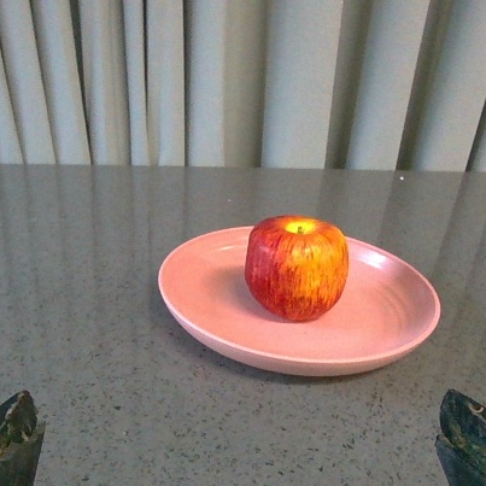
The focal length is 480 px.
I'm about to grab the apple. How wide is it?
~6.4 centimeters
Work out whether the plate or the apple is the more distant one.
the plate
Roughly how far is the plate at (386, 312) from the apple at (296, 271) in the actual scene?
~9.3 centimeters
